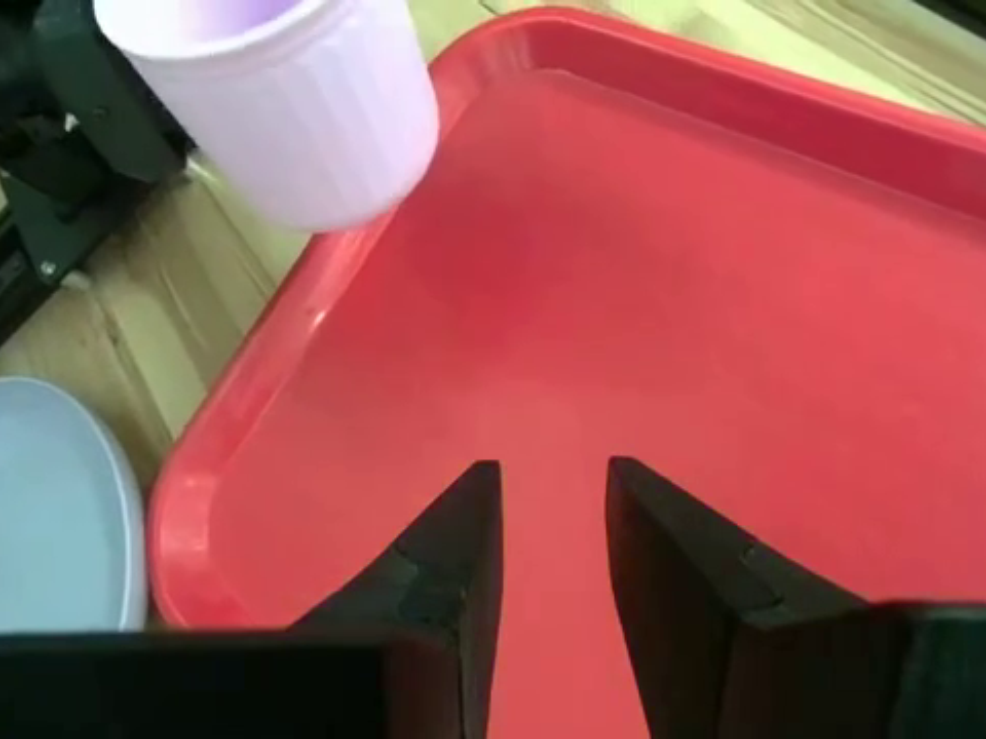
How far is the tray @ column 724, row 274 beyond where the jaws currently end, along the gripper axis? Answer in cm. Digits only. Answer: 18
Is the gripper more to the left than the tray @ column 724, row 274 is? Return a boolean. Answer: True
